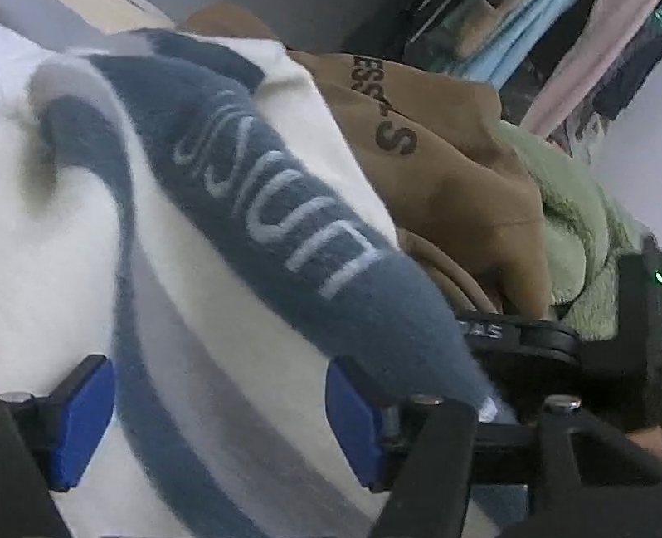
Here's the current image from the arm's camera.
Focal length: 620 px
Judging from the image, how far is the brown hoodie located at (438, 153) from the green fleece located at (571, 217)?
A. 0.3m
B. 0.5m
A. 0.3m

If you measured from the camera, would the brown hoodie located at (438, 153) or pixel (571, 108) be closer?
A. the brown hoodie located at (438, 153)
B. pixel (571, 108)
A. the brown hoodie located at (438, 153)

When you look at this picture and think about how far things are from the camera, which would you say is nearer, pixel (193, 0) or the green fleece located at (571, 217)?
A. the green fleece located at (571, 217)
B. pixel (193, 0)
A. the green fleece located at (571, 217)

